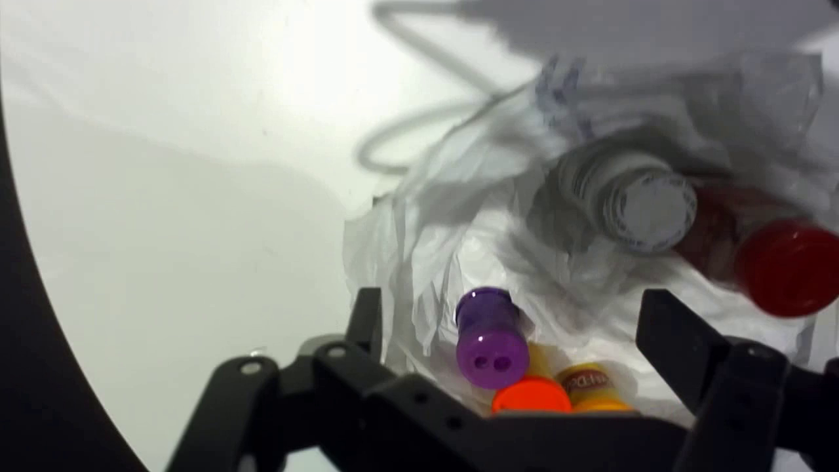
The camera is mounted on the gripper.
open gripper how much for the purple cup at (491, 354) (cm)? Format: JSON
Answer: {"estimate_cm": 4.2}
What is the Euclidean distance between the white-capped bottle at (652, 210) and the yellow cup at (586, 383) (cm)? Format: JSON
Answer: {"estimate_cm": 15.9}
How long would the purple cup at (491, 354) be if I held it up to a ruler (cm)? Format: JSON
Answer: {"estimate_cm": 7.1}
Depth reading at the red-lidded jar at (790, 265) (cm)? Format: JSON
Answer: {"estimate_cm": 21.1}
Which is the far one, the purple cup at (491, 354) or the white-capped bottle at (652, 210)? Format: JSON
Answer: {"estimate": "purple cup"}
